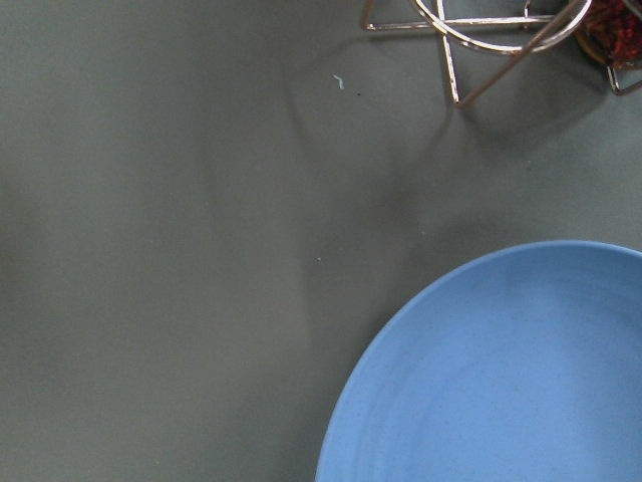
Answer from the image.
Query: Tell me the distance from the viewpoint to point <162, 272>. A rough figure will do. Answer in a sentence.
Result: The distance from the camera to point <162, 272> is 8 in.
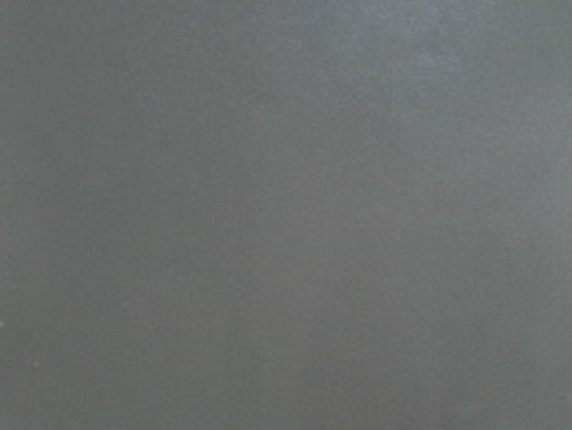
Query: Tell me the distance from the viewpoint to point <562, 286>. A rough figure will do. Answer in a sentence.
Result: The distance from the camera to point <562, 286> is 6 in.
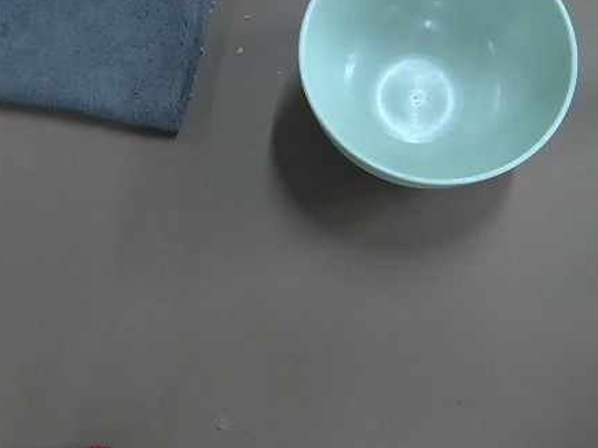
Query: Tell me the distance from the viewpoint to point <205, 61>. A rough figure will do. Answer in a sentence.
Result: The distance from the camera to point <205, 61> is 15 in.
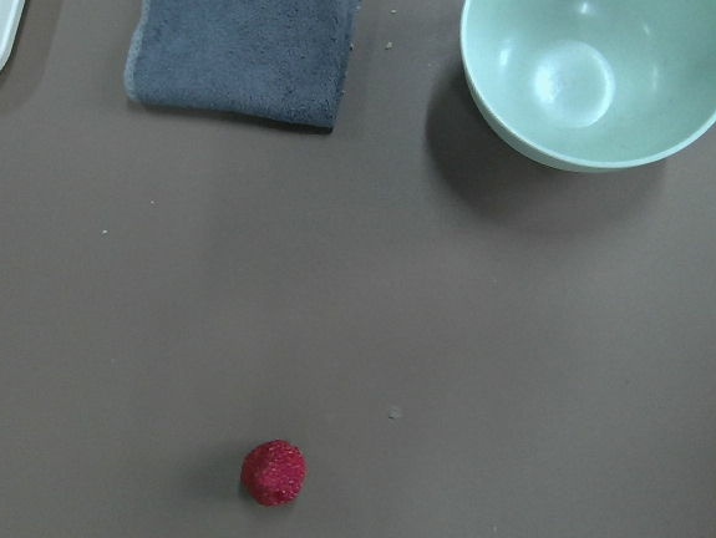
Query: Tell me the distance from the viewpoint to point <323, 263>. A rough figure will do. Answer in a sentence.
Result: The distance from the camera to point <323, 263> is 13 in.
